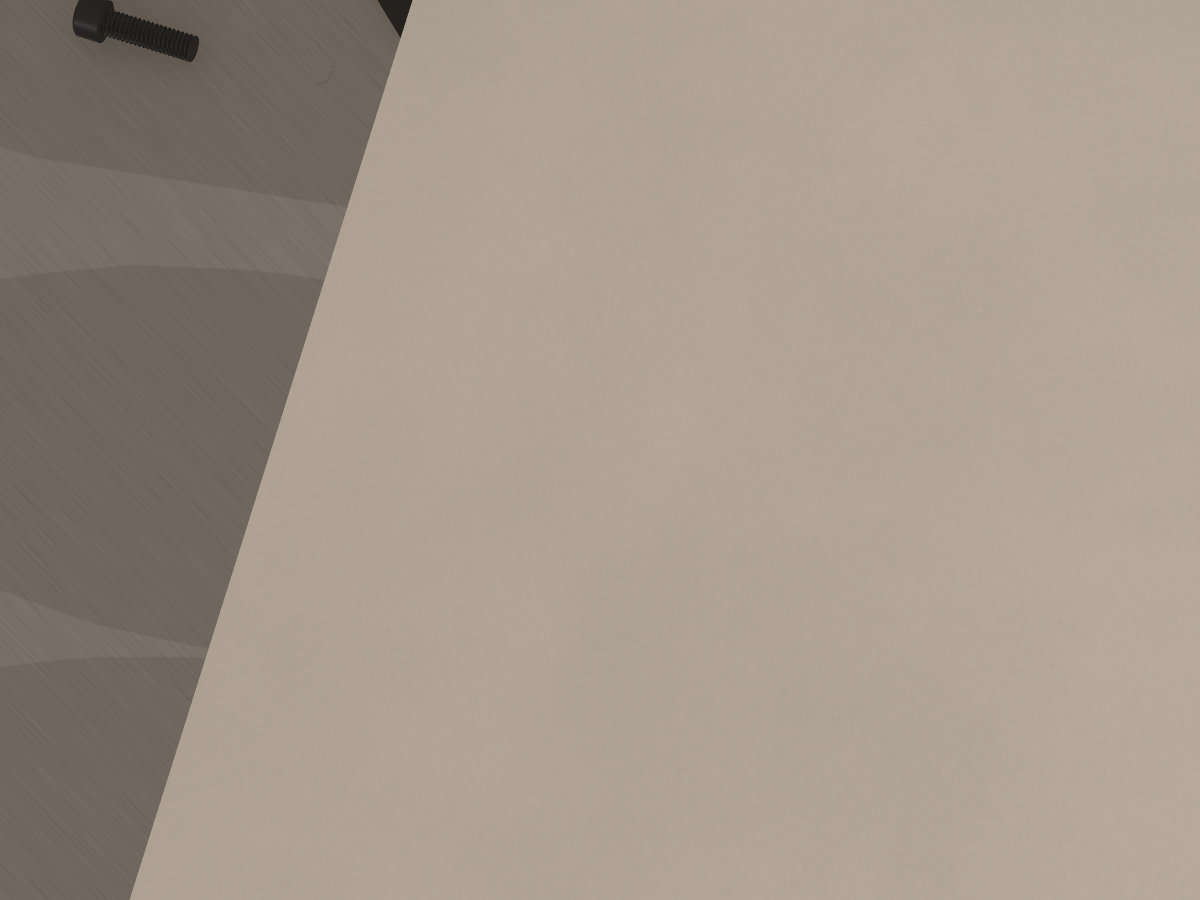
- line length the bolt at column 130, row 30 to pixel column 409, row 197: 19 centimetres
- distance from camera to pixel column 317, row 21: 43 centimetres
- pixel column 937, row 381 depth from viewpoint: 25 centimetres
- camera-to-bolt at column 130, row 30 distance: 42 centimetres
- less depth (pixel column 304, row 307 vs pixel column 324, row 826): pixel column 324, row 826
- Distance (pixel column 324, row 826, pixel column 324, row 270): 20 centimetres
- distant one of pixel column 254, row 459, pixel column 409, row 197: pixel column 254, row 459
